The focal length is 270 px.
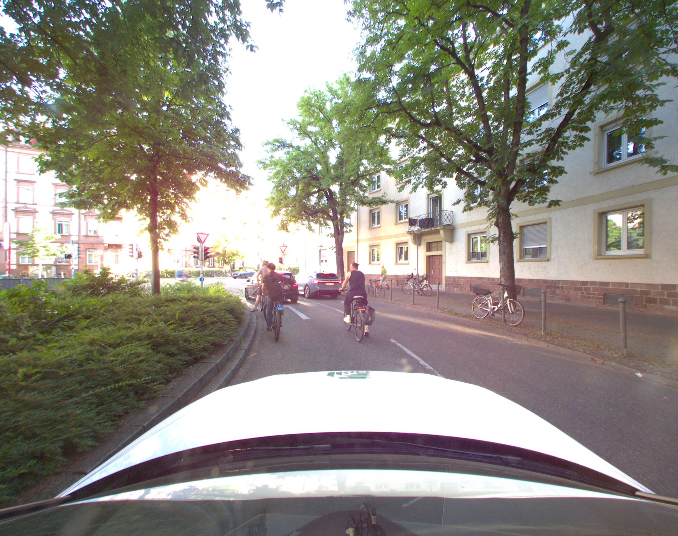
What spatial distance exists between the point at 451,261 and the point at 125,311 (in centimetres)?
1550

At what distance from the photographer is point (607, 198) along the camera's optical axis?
8.98 meters

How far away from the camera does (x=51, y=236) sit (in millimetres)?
31114

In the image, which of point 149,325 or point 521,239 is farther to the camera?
point 521,239

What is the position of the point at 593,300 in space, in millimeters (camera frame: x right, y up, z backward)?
(9160, -1150, -9309)

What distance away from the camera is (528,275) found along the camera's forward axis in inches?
463

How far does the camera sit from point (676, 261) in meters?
7.31

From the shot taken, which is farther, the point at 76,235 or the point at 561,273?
the point at 76,235

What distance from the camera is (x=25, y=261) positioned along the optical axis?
3376cm

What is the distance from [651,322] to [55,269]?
51.6 meters

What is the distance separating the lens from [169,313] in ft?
15.8

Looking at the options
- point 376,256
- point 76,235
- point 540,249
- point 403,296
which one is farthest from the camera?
point 76,235

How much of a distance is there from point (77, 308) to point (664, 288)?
48.8 feet

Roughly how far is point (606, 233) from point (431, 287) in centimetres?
721

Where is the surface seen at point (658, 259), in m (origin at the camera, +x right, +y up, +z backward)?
(9.56, 0.24, -7.70)

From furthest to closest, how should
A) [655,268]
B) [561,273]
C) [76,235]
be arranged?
[76,235]
[561,273]
[655,268]

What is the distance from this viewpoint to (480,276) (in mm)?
14133

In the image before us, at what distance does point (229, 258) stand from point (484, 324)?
4819 cm

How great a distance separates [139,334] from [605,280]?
1309 centimetres

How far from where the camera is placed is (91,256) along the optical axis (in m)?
35.4

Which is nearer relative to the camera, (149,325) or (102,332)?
(102,332)

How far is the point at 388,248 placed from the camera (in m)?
21.0

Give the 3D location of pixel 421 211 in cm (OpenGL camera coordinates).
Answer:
(573, 388, -1829)
